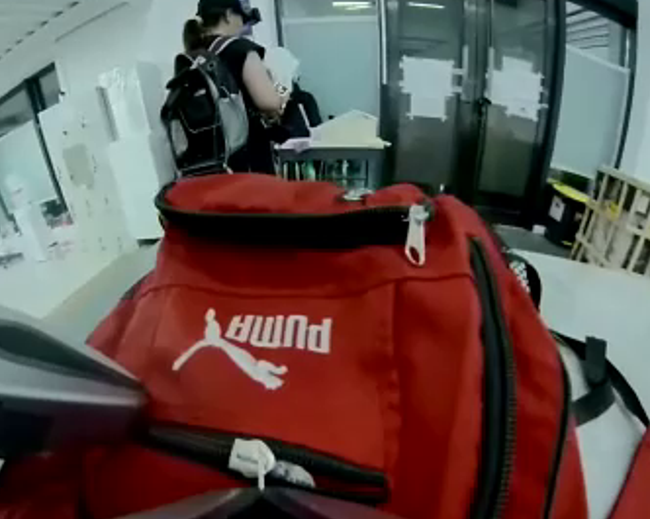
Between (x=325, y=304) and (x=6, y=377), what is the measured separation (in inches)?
6.46

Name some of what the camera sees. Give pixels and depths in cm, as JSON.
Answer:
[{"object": "black front-pocket zipper", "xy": [310, 471], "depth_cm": 10.6}, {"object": "backpack", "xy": [222, 79], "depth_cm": 95.8}]

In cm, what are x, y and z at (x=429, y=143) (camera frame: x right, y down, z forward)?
(99.8, -111.4, 289.5)

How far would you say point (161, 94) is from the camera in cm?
246.8

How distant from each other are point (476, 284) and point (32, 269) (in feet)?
14.66

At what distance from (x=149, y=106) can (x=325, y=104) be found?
1581 mm

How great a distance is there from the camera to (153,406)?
0.393 ft

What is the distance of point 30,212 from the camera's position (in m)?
2.96

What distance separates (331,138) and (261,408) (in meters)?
2.10

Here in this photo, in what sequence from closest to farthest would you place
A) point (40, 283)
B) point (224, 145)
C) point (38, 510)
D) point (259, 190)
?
point (38, 510) → point (259, 190) → point (224, 145) → point (40, 283)

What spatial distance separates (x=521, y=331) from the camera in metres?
0.17

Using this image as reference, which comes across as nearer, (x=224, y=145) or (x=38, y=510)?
(x=38, y=510)

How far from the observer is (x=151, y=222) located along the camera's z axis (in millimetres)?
2620

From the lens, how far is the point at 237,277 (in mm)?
190

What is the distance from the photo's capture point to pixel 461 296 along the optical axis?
5.62 inches

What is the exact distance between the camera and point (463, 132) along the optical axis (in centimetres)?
280.3

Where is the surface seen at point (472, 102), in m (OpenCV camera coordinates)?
(1.369, -1.477, 2.686)

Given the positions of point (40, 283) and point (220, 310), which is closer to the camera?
point (220, 310)
